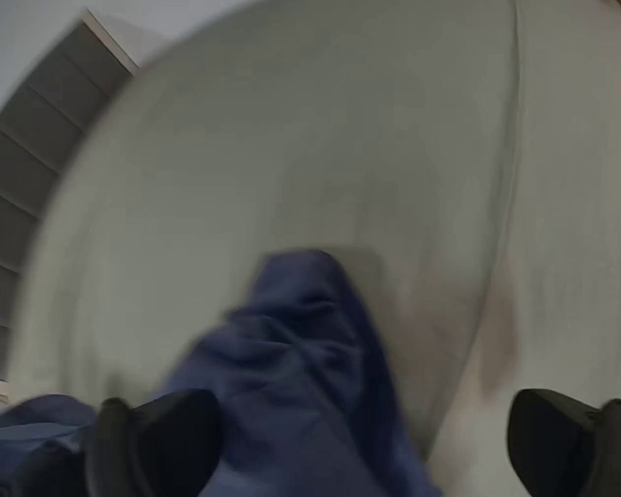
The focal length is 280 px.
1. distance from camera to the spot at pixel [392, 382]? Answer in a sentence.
The z-distance from the camera to the spot at pixel [392, 382] is 105 mm.
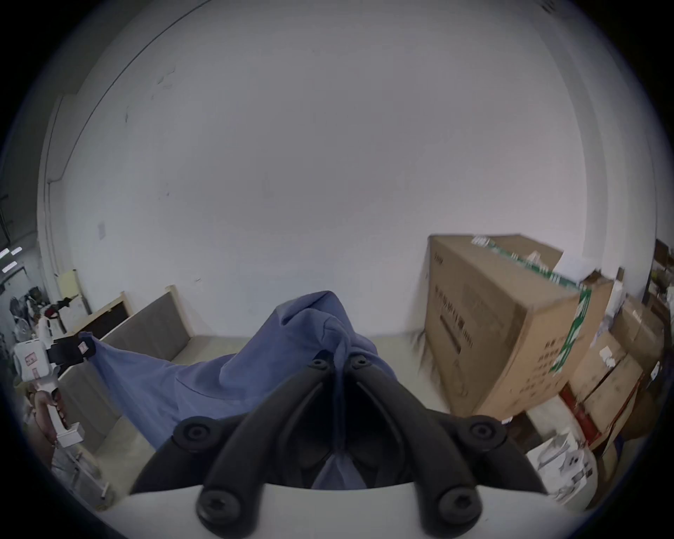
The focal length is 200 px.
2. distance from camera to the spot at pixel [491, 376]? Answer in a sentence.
The z-distance from the camera to the spot at pixel [491, 376] is 343 mm.
